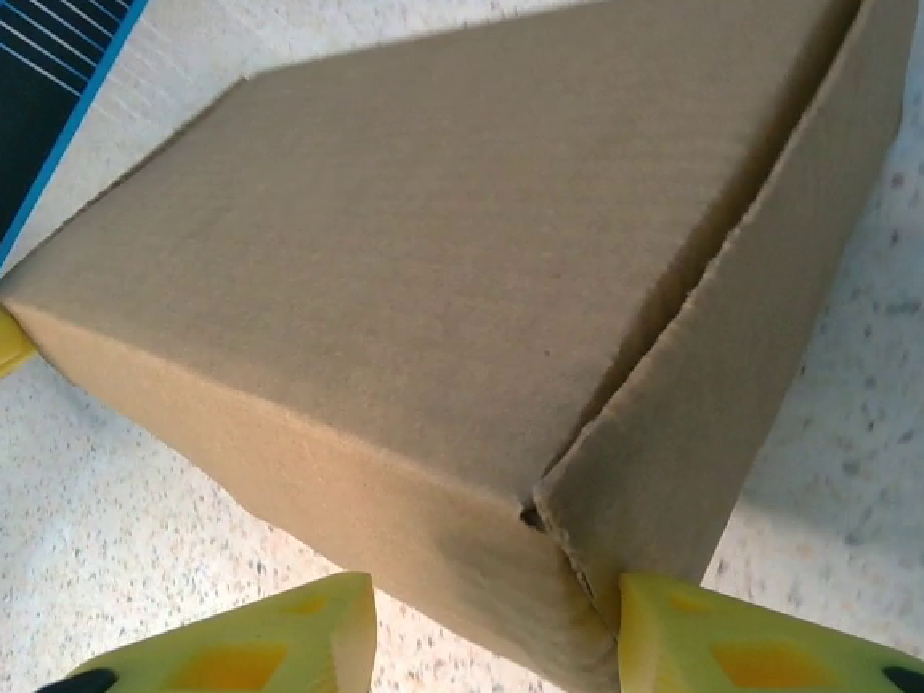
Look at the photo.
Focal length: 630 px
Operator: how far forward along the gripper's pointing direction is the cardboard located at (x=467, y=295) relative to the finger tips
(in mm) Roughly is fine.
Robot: The approach depth from the fingertips to the cardboard is about 36 millimeters.
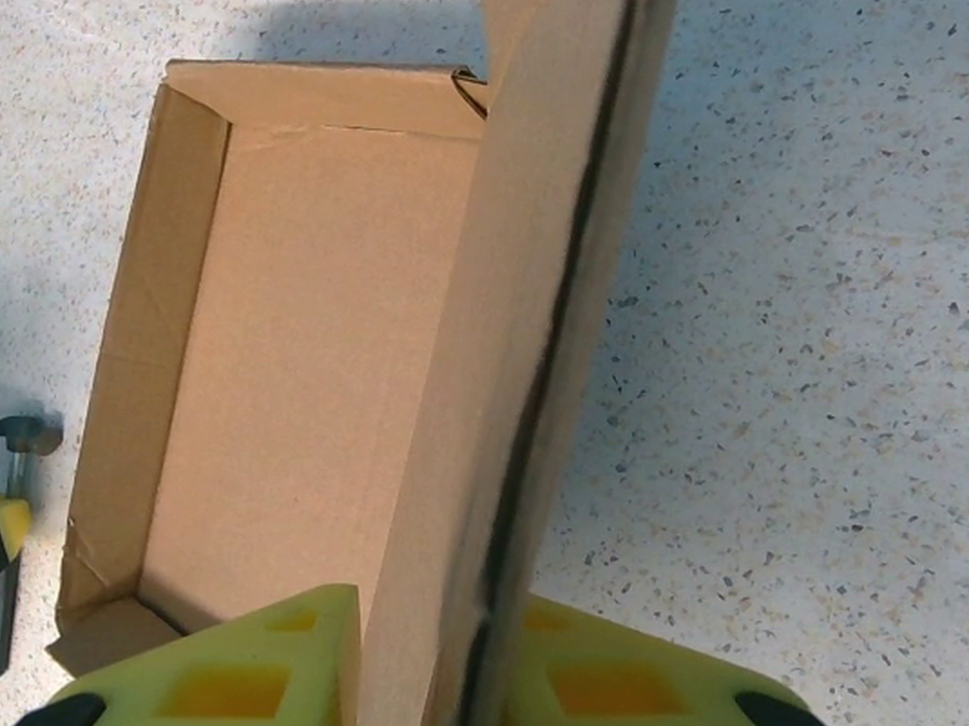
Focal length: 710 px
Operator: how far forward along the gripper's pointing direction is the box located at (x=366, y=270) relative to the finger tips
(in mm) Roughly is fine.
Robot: The approach depth from the fingertips to the box is about 232 millimeters.
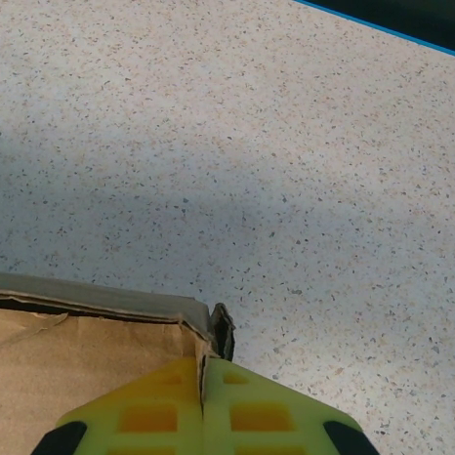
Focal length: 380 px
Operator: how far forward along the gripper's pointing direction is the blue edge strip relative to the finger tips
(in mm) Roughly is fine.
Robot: The approach depth from the fingertips to the blue edge strip is about 363 millimeters.
